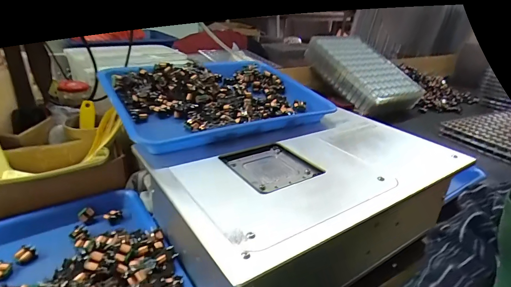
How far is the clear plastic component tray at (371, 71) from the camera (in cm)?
102.7
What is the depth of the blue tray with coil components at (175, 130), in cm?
50.2
